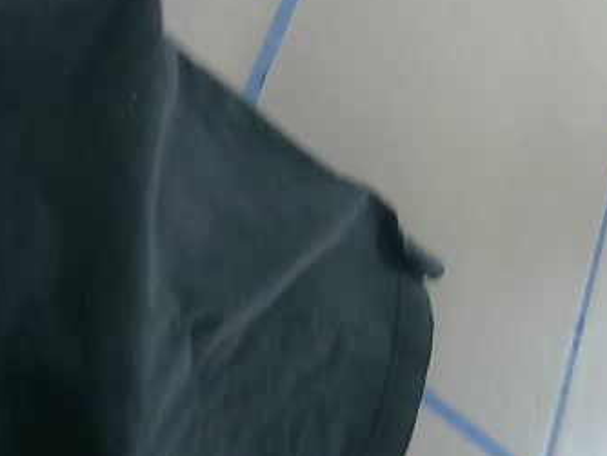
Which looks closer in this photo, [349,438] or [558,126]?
[349,438]

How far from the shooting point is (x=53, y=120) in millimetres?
333

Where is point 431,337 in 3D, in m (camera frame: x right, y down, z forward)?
(0.077, 0.066, 0.524)

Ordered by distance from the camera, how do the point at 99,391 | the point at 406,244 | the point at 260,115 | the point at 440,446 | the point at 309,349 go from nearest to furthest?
the point at 99,391 → the point at 260,115 → the point at 309,349 → the point at 406,244 → the point at 440,446

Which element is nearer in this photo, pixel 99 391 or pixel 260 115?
pixel 99 391

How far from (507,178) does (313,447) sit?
260 millimetres

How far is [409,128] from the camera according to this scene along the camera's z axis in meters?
0.524

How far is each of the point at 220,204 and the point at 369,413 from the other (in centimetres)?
16.8

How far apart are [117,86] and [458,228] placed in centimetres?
28.6

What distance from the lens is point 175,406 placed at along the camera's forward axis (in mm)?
379

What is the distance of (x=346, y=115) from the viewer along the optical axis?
0.479 meters

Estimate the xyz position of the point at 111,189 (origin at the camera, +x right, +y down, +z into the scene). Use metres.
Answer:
(-0.081, -0.016, 0.352)

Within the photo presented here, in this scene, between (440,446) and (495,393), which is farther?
(495,393)

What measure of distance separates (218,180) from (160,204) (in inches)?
1.39

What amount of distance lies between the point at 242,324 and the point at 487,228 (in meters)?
0.248

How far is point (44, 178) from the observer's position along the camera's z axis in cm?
32.9

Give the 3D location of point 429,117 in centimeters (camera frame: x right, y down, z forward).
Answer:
(7.9, -7.0, 54.1)

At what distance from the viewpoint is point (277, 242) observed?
42.9 centimetres

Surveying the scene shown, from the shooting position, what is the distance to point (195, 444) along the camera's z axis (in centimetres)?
38.8

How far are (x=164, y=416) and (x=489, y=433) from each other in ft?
0.979

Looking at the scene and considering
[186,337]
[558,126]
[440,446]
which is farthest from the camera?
[558,126]

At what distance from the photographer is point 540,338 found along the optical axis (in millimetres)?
652

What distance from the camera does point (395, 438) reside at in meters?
0.501
